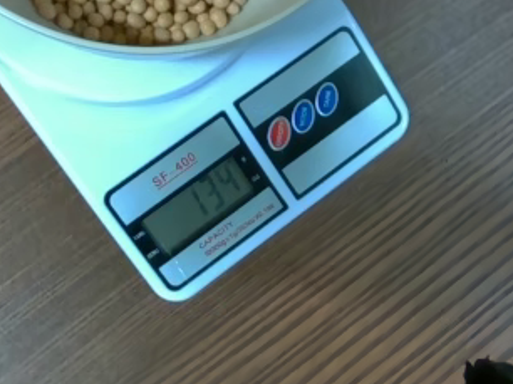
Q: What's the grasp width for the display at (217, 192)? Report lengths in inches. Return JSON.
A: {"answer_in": 0.8}
